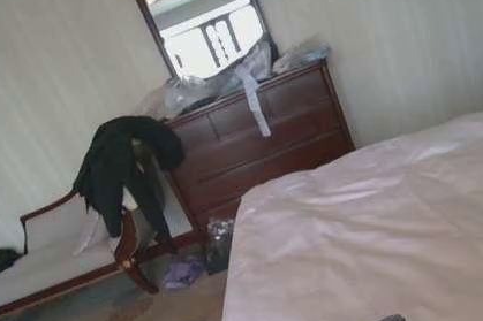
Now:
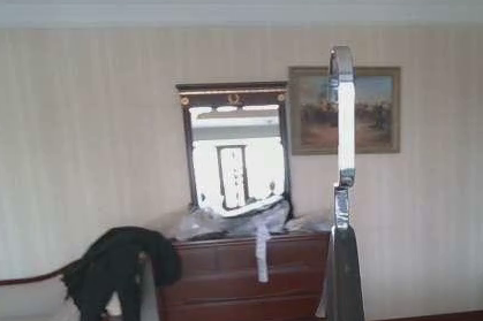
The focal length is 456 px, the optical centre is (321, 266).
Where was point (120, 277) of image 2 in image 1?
[123, 170]
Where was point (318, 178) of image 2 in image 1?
[293, 3]
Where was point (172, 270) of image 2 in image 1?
[174, 151]
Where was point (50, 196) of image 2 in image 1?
[36, 116]
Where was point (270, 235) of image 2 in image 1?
[258, 83]
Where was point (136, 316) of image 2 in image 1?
[157, 206]
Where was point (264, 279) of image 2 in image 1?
[267, 132]
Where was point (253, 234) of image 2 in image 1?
[240, 87]
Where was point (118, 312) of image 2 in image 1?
[134, 204]
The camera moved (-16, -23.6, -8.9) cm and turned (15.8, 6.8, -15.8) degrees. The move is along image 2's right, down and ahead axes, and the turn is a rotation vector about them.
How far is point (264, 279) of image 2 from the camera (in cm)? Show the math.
In image 1: (267, 132)
Lens distortion: small
Corrected for the turn = (267, 132) rotated by (-15.8, -6.8, 15.8) degrees = (236, 242)
Shift in y = 242 - 279 = -37 px
Pixels from centre = 242 - 266 = -24 px
Depth = (focal length * move down - pixels from centre * move ahead) / shift = (456 * (-23.6) - (-24) * (-8.9)) / (-37) = (-10761.6 - 213.6) / (-37) = -10975.2 / (-37) = 296.6 cm
